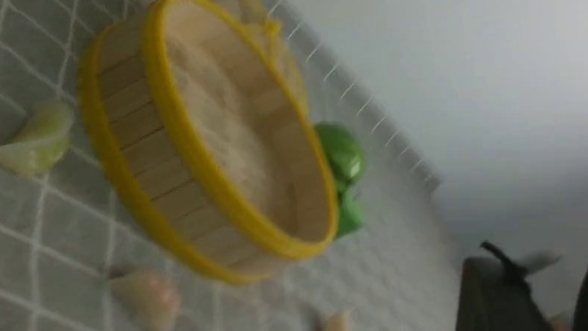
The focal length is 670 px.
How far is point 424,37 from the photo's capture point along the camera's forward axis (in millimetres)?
1013

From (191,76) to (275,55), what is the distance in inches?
9.22

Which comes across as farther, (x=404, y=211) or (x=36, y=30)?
(x=404, y=211)

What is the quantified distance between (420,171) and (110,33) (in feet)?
2.855

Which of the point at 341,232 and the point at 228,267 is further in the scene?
the point at 341,232

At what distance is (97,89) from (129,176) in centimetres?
6.1

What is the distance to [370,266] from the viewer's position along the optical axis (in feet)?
2.592

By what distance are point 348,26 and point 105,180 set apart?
2.073 ft

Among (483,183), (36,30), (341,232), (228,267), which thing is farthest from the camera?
(483,183)

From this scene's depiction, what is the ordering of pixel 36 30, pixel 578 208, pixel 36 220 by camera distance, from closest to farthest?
pixel 36 220
pixel 36 30
pixel 578 208

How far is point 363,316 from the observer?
0.699 meters

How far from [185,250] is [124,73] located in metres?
0.121

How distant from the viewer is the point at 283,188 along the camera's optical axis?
0.580 meters

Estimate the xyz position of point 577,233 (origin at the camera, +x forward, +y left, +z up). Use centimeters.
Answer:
(141.9, -59.0, -14.1)

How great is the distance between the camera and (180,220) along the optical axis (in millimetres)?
426

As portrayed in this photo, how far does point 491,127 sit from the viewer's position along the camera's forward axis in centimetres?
119.1

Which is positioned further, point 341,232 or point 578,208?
point 578,208

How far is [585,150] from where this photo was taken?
1271mm

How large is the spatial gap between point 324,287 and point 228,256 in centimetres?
21.5

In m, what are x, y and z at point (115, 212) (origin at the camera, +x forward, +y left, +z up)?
(0.411, 0.109, -0.029)

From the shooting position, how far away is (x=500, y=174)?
129.7 cm

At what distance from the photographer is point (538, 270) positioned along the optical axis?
4.715 ft

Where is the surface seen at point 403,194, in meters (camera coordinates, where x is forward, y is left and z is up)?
(1.096, -0.177, -0.046)
